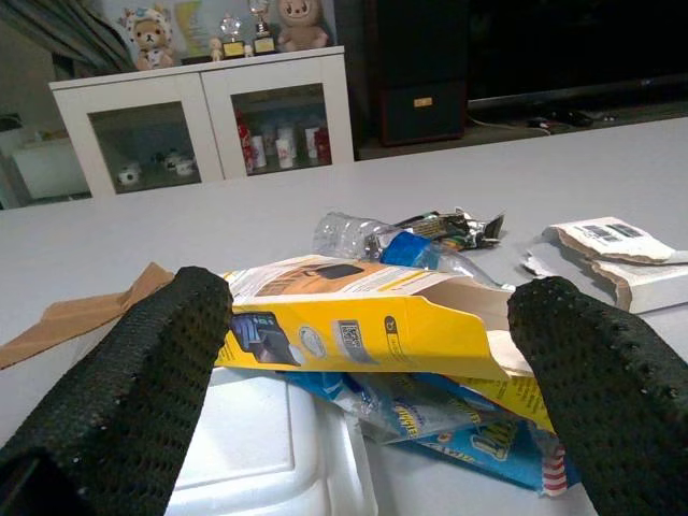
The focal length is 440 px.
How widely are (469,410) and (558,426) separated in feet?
0.313

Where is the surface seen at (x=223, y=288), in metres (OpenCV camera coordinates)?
(-0.027, 0.007, 0.097)

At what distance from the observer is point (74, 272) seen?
0.430 meters

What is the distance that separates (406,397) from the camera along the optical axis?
0.575 ft

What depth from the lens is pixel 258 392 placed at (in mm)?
200

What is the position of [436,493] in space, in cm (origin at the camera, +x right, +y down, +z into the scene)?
(3.9, 9.9, 18.1)

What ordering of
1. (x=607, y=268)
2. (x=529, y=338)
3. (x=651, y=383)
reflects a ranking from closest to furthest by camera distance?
(x=651, y=383), (x=529, y=338), (x=607, y=268)

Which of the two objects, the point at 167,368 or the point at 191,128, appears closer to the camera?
the point at 167,368

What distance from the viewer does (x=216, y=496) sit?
0.512 feet

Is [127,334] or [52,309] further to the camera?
[52,309]

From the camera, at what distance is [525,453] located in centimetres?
18.6

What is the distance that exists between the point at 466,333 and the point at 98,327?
0.934 feet

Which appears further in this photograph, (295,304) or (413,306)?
(295,304)

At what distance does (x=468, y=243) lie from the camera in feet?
1.215

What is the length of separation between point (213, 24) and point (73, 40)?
0.412 meters

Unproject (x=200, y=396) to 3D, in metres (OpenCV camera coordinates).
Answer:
(-0.028, 0.027, 0.084)

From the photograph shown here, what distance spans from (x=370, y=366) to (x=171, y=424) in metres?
0.087

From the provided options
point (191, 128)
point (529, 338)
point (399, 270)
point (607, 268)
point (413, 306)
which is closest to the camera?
point (529, 338)

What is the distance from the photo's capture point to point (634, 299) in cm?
26.8

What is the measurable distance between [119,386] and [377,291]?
3.66 inches

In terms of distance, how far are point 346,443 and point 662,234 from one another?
1.116ft

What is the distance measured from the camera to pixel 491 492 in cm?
17.8

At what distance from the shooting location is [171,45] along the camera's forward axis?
1.263m
